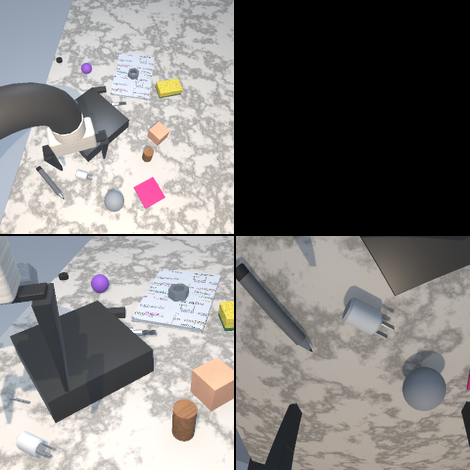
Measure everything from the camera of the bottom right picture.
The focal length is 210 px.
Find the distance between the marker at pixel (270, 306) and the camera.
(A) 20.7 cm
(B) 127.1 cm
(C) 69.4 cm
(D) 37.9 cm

A

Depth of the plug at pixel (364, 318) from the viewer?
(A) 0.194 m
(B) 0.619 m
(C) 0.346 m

A

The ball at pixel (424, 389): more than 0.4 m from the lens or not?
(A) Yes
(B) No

B

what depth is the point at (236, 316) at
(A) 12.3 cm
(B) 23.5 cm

B

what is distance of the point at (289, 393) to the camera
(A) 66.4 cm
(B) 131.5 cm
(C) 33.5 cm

C

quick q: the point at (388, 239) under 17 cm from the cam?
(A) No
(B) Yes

B

